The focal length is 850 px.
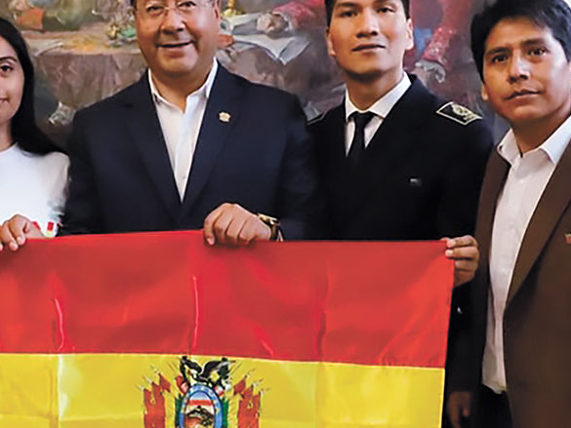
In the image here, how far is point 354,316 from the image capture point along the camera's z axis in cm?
198

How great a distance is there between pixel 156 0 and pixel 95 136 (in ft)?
1.22

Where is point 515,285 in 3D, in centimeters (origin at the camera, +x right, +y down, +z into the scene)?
(50, 16, 195)

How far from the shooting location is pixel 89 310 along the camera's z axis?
203cm

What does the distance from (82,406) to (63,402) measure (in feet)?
0.15

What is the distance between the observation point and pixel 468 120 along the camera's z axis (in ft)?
7.50

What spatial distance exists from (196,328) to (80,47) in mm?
1260

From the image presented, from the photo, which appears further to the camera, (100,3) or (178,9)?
(100,3)

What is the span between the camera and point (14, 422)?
6.62ft

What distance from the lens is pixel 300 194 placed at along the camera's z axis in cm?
218

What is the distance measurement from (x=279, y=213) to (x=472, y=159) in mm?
506

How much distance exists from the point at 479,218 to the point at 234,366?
68cm

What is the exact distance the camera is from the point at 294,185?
2.18m

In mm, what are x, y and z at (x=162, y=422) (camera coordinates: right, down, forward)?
(-289, 493, 1985)

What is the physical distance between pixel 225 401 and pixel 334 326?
0.31m

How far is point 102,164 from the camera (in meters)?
2.12

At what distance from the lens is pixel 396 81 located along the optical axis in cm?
228

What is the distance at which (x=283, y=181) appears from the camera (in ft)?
7.17

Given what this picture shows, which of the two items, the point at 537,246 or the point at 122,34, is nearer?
the point at 537,246

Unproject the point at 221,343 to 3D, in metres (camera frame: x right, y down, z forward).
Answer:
(-0.15, 0.30, 1.99)
